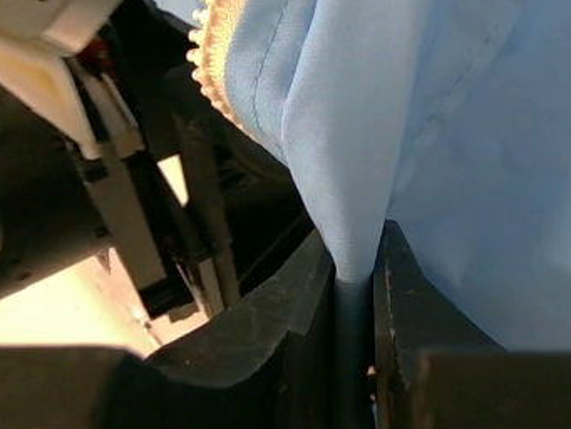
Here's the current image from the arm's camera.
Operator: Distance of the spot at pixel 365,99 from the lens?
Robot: About 0.130 m.
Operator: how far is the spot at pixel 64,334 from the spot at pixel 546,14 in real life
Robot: About 0.472 m.
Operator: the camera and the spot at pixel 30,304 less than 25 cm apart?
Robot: No.
